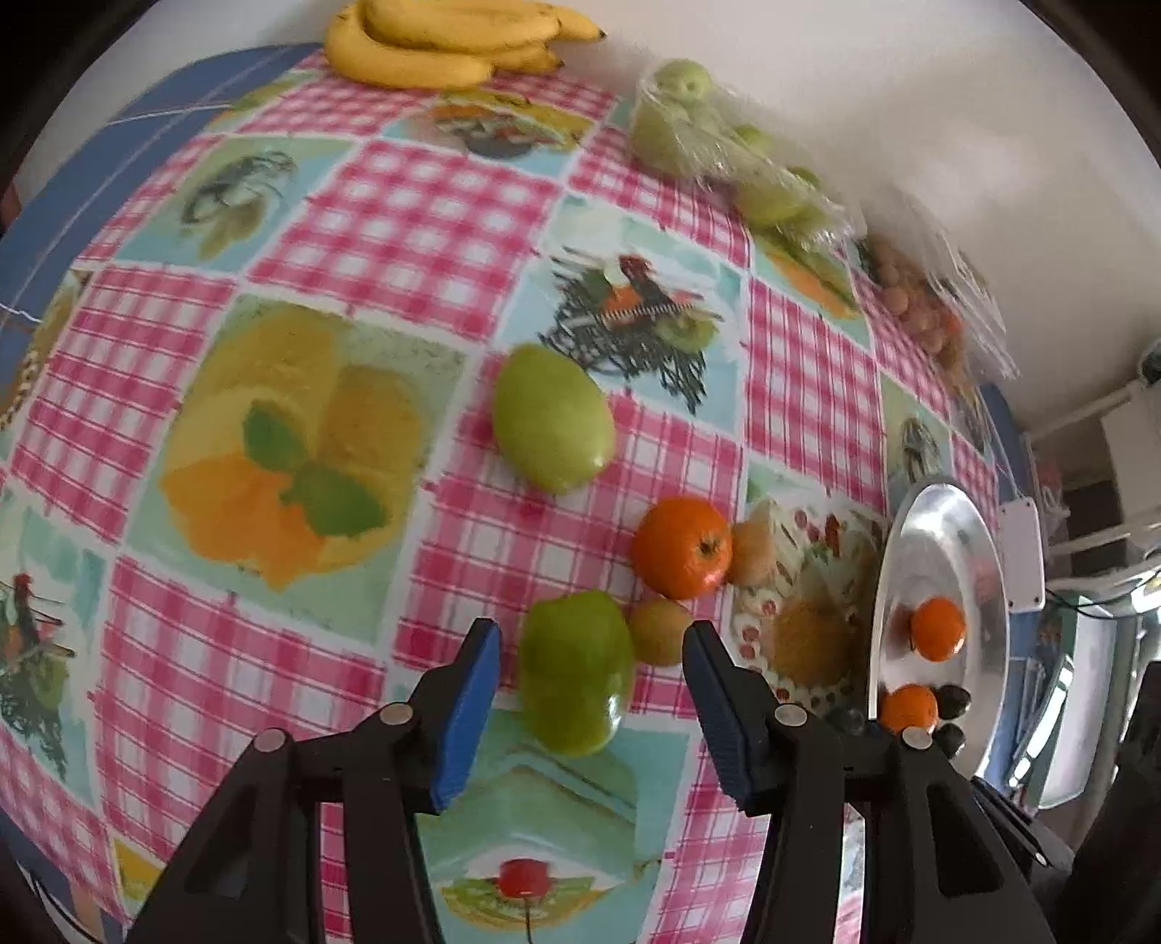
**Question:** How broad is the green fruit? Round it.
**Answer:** approx. 4 cm

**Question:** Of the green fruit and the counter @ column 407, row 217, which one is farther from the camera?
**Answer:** the counter

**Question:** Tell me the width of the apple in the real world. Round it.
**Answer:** approx. 5 cm

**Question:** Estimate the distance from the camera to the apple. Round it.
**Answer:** approx. 14 cm

